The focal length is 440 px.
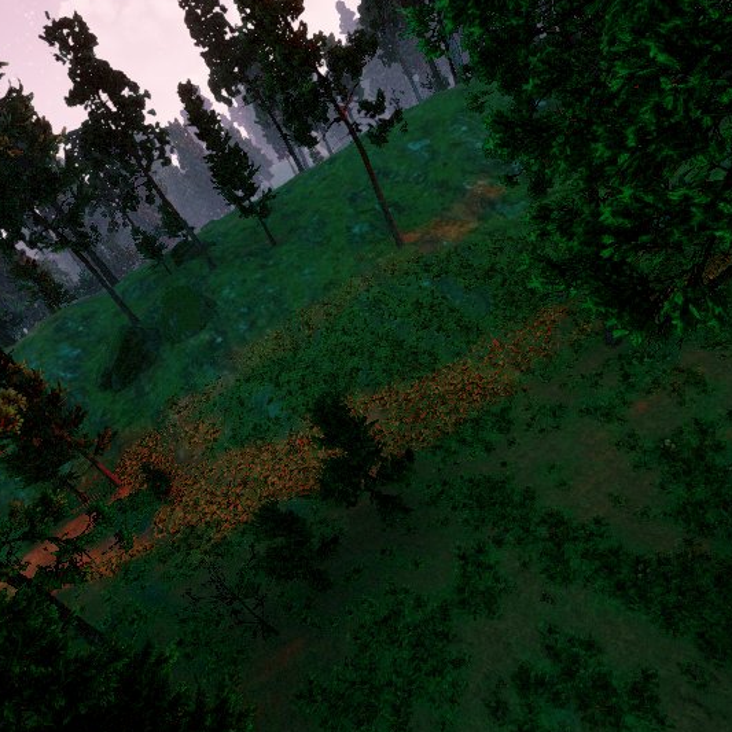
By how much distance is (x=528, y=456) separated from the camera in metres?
23.7

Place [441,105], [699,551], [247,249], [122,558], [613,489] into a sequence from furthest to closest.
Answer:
1. [441,105]
2. [247,249]
3. [122,558]
4. [613,489]
5. [699,551]

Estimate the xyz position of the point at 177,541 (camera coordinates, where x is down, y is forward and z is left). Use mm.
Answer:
(11159, 27294, 11935)

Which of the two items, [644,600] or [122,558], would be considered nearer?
[644,600]

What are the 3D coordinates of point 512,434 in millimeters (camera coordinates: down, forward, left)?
(3934, 25215, -8341)

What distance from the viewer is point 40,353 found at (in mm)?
47213

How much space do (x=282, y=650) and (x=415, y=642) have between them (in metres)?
6.14

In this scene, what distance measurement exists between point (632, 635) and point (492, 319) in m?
20.3

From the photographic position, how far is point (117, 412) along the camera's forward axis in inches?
1531

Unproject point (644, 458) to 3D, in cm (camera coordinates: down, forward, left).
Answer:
(428, 2066, -1287)

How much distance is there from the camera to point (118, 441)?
1436 inches

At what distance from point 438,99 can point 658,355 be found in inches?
1799

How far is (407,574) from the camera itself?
20658 mm

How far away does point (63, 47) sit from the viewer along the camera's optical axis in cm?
3813

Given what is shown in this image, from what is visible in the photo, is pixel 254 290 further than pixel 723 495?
Yes

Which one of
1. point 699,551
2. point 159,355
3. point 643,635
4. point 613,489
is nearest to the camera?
point 643,635

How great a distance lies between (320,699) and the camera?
17337mm

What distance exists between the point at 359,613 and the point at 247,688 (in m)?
5.73

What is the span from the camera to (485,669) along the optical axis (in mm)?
16642

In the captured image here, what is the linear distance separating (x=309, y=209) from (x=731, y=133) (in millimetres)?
50092

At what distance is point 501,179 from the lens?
20.2 m

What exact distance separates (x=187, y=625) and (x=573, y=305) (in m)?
29.8
